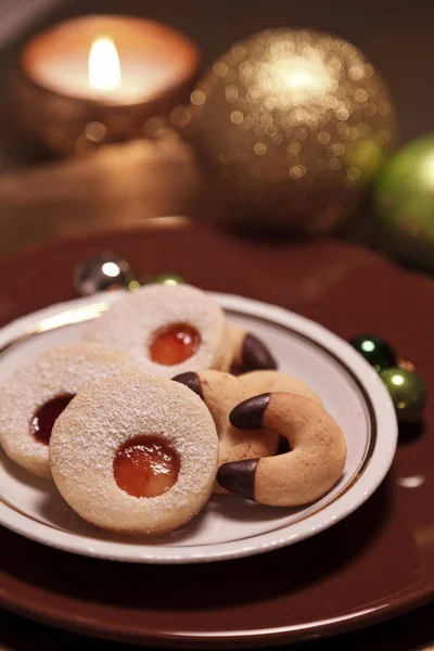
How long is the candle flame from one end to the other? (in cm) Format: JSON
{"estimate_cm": 2.5}
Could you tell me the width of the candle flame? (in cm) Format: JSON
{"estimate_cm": 1.4}
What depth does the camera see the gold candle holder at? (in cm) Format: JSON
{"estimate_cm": 61.8}
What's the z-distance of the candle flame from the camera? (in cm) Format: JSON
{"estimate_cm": 62.6}
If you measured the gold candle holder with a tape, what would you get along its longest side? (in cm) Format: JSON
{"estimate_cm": 8.9}
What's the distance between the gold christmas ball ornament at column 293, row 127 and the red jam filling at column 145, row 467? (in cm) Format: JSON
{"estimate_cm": 19.1}
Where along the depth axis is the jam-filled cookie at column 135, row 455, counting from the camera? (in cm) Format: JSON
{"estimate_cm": 40.3}
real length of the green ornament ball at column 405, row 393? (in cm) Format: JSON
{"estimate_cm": 2.0}
